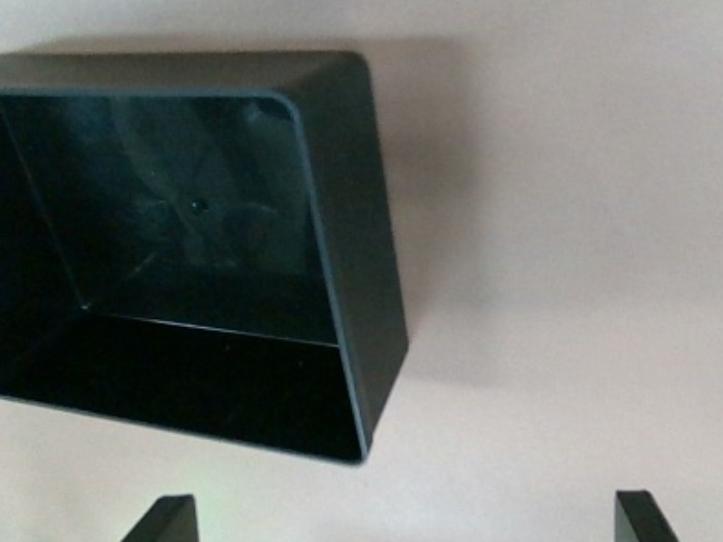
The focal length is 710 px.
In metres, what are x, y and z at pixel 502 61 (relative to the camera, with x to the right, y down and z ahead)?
(0.078, -0.115, 0.377)

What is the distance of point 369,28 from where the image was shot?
1.265ft

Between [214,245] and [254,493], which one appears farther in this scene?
[254,493]

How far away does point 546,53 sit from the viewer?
1.204ft

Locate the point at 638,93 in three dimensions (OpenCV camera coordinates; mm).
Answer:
(147, -94, 357)

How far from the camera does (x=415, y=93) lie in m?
0.402

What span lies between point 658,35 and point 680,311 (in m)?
0.168

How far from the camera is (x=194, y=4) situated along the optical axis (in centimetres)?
41.3

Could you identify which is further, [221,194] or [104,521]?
[104,521]

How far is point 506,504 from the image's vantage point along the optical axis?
55.5 cm

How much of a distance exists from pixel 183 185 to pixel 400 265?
14.9 centimetres

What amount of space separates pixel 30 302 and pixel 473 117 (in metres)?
0.329

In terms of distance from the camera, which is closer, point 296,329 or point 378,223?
point 378,223

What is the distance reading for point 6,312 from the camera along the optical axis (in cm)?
49.9

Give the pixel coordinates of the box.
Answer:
(358, 243)

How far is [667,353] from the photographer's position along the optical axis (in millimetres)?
430

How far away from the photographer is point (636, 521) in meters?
0.129

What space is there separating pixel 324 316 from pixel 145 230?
139 mm
